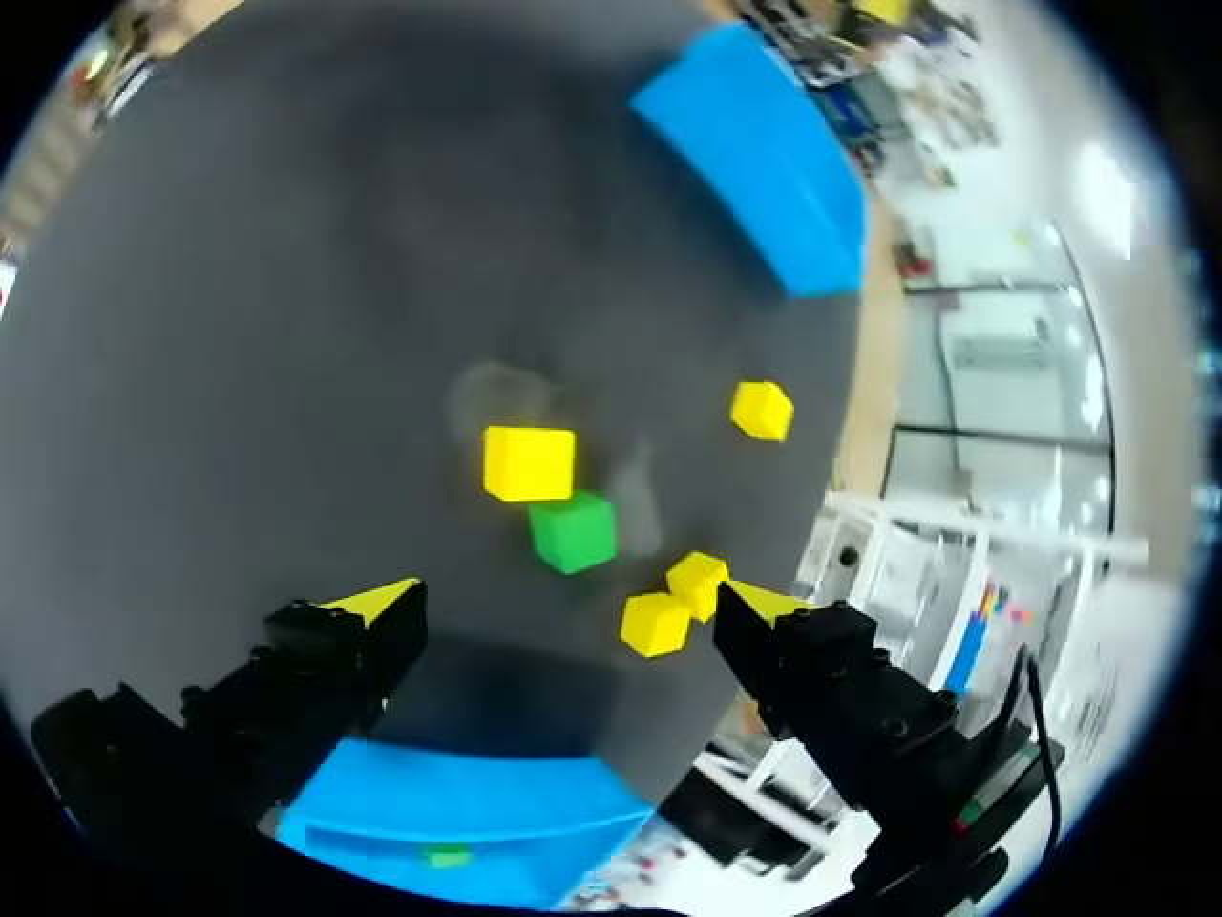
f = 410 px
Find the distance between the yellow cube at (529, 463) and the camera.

160 mm.

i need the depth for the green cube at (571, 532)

172 mm.

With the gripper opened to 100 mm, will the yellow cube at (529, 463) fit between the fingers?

Yes.

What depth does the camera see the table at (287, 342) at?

130 mm.

